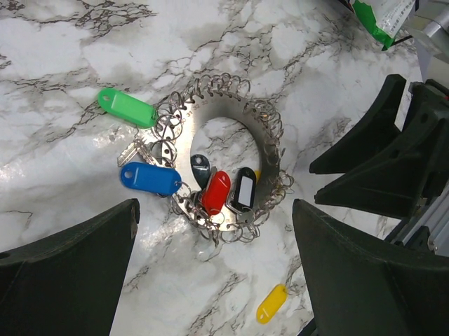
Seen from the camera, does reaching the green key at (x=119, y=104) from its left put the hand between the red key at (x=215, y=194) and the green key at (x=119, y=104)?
no

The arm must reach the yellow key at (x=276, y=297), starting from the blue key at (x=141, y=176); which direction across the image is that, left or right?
right

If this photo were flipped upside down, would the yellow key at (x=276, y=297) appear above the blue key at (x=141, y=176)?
yes

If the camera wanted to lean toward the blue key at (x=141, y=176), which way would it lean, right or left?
left

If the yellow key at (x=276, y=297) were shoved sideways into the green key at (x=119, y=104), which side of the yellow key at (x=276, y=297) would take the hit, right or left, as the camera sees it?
left

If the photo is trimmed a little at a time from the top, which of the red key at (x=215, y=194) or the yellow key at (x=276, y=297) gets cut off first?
the red key

